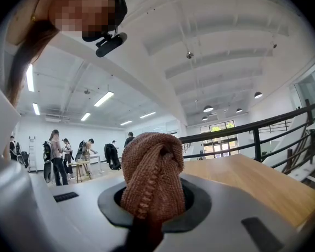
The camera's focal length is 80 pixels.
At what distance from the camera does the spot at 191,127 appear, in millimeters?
7015 millimeters
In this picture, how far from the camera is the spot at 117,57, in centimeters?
104.3 centimeters
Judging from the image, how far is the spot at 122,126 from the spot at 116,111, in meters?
1.594 meters
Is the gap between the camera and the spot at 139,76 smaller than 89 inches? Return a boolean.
True
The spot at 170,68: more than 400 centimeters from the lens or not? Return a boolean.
False
